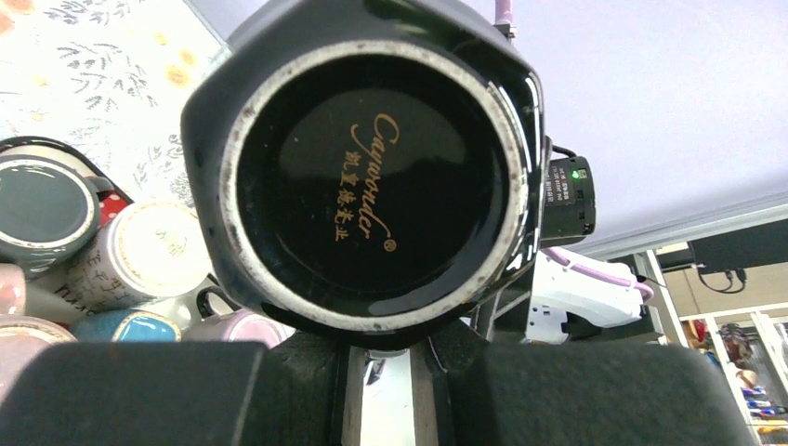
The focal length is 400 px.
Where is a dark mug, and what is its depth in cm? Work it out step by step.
Position in the image: (50, 211)
Opposite edges: (56, 162), (56, 265)
Apparent size = 265 - 162 = 103 px
Real size ≈ 8.3 cm
Distance = focal length × real size / apparent size = 400 × 8.3 / 103 = 32.2 cm
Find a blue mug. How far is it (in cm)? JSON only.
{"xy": [122, 325], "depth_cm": 30.6}
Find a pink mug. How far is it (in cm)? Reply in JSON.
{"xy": [239, 325], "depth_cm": 40.1}
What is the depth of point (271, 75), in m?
0.064
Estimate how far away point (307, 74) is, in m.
0.064
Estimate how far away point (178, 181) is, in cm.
49.2
